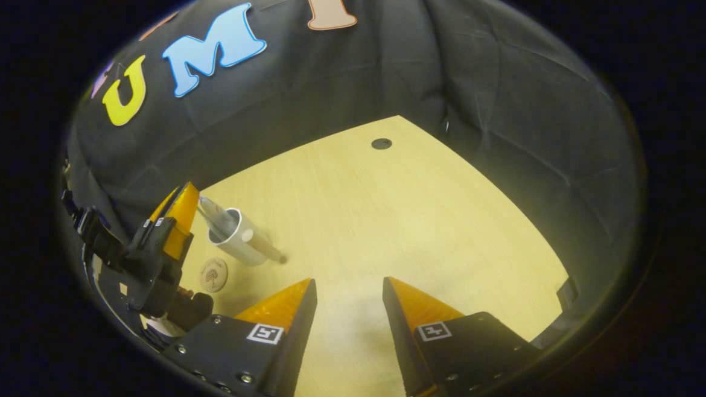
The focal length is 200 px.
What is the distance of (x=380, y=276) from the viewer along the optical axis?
261mm

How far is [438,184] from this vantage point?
1.159 ft

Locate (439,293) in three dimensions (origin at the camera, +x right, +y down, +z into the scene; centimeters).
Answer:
(12.1, 15.0, 21.9)

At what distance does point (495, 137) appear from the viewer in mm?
420

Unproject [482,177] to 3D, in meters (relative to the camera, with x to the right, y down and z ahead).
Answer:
(0.273, -0.051, 0.340)

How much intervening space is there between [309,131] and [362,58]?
0.334m

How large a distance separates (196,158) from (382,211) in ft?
2.115

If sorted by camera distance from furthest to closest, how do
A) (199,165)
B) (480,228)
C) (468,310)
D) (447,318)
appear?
1. (199,165)
2. (480,228)
3. (468,310)
4. (447,318)

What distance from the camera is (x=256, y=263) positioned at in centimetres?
29.4

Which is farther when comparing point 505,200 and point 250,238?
point 505,200

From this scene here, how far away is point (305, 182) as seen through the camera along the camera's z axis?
1.437 feet

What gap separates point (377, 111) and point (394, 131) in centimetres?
16.8

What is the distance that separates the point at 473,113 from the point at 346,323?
650mm

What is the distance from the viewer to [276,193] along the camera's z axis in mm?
430

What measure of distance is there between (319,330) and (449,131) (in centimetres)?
75.2

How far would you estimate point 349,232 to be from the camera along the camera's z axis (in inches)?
12.71

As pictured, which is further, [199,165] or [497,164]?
[199,165]

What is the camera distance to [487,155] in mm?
473

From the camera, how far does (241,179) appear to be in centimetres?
50.8

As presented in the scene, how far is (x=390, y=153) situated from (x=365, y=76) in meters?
0.338

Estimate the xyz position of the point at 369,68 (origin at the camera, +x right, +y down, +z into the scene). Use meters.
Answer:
(0.057, -0.481, 0.496)

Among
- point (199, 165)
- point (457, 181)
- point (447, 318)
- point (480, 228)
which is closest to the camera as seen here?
point (447, 318)

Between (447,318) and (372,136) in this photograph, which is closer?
(447,318)
